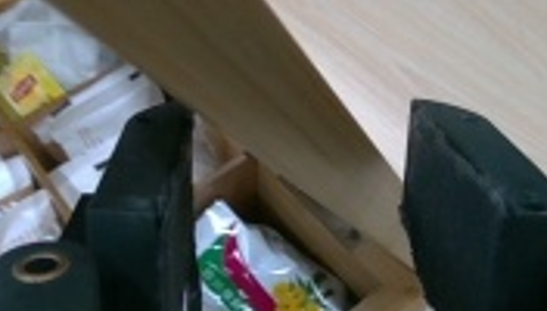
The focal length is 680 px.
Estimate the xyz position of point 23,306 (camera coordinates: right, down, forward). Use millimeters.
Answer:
(-23, 14, 63)

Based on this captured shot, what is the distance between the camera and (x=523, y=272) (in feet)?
0.243

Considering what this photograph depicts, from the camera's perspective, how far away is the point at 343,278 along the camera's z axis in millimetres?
245

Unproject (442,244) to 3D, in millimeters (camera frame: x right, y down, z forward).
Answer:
(22, 11, 88)

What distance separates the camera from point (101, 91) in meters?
0.273

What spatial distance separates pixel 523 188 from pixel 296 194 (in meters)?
0.171

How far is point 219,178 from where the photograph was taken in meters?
0.250

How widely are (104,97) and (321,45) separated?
15.4 centimetres

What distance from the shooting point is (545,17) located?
0.402 m

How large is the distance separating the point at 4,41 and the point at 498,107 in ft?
0.822

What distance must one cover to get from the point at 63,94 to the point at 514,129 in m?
0.227

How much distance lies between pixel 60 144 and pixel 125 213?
215 mm

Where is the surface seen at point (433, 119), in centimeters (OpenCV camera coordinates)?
(2.2, -0.5, 9.3)

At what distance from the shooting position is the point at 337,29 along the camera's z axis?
39.4 cm

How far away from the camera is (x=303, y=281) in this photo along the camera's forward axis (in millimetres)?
243

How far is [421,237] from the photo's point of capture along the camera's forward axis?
0.314 ft

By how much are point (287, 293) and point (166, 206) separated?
0.567ft

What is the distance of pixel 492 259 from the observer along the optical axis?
75 mm
